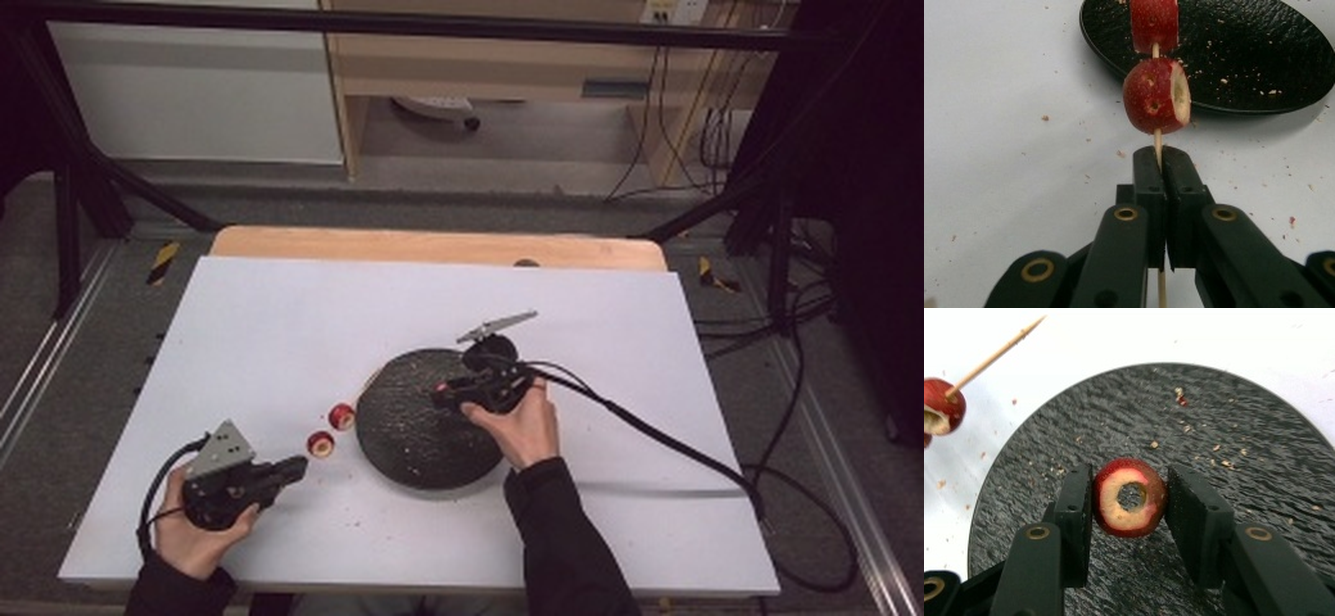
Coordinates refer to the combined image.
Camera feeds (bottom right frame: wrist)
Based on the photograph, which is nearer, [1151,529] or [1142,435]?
[1151,529]

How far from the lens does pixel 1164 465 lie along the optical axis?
176 mm

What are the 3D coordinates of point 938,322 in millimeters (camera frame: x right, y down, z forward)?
(-230, -169, 316)

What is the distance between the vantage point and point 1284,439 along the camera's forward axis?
159 millimetres

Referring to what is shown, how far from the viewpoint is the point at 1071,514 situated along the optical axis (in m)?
0.070

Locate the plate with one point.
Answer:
[1251, 469]

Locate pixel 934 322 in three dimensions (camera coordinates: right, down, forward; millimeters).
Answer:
(-237, -170, 317)

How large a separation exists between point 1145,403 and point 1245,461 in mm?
72

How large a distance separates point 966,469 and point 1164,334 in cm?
19.7

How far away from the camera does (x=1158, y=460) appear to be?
7.00 inches

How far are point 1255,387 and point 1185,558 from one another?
126 mm

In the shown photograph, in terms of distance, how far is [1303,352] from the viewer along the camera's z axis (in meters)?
0.201

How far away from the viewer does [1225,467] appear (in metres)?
0.166

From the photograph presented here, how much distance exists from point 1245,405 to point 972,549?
0.187 m

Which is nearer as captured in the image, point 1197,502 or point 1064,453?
point 1197,502

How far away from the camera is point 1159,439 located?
0.182m

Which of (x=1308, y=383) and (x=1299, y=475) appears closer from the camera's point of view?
(x=1299, y=475)

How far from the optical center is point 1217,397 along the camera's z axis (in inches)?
7.01
